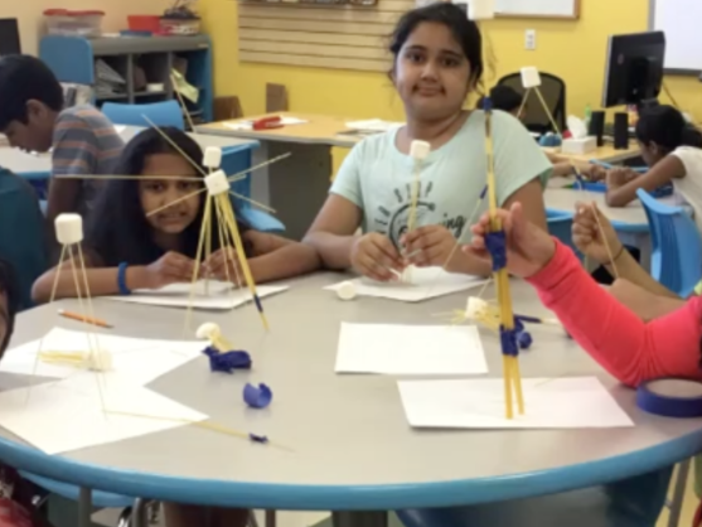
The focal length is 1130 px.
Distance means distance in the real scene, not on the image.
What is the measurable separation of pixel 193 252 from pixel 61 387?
0.74 m

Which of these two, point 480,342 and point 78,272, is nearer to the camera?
point 480,342

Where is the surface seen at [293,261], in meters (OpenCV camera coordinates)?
(-0.11, 0.00, 2.16)

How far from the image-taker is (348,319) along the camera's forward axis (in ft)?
6.12

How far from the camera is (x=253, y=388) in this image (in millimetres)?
1457

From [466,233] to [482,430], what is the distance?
0.92 metres

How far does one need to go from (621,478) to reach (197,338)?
2.41 feet

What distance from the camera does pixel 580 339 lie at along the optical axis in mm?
1586

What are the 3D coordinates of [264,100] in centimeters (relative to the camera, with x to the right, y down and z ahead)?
(-62, -116, 805)

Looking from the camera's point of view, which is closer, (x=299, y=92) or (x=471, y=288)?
(x=471, y=288)

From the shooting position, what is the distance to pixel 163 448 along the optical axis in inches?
52.4

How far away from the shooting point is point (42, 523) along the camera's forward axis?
155cm

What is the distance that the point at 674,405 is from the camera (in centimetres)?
143

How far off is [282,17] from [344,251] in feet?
19.3

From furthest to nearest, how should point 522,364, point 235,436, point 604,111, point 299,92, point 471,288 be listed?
point 299,92
point 604,111
point 471,288
point 522,364
point 235,436

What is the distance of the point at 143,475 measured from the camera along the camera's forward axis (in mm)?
1253

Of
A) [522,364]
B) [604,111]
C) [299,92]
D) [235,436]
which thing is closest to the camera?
[235,436]

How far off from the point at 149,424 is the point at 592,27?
17.9 ft

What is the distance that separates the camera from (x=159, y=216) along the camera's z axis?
2247 millimetres

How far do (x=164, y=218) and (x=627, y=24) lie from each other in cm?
465

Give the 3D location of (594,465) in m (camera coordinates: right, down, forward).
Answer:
(0.28, 0.23, 1.27)

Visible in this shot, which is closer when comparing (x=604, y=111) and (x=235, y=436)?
(x=235, y=436)

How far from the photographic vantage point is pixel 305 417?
141 cm
